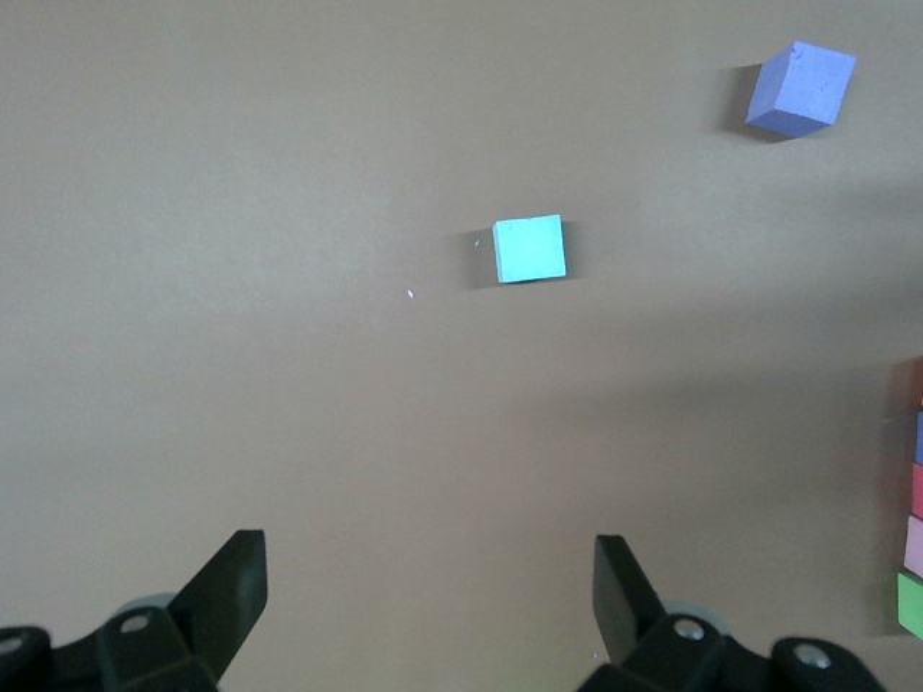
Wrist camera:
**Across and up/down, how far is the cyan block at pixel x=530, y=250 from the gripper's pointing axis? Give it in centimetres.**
7.1cm right, 12.7cm up

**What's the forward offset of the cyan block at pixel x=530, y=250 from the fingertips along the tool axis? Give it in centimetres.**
38.6cm

